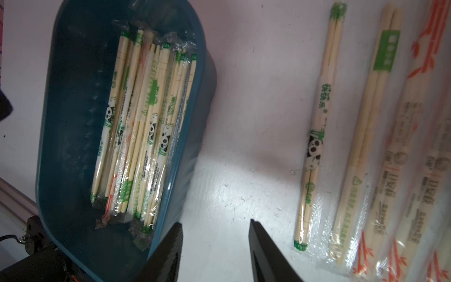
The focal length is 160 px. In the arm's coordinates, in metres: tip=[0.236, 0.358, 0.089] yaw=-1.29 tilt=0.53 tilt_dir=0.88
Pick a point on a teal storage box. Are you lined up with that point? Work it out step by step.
Teal storage box: at (102, 250)
Where the gripper would land: (243, 190)
Error right in the image ≈ -0.143 m
Error up in the image ≈ -0.062 m
Image right, in the arm's axes = (cos(yaw), sin(yaw)) = (cos(-1.29), sin(-1.29)) = (0.277, -0.961)
Image up, in the arm's axes = (-sin(yaw), cos(yaw)) = (0.961, 0.277)
Move = error right × image right + error up × image up = -0.143 × (0.277, -0.961) + (-0.062) × (0.961, 0.277) = (-0.099, 0.120) m
Goal = tip + move = (0.236, 0.358) + (-0.099, 0.120) = (0.137, 0.478) m
Distance to move = √((-0.099)² + 0.120²) = 0.156 m
Lined up (within 0.02 m)? 0.156 ≥ 0.02, so no
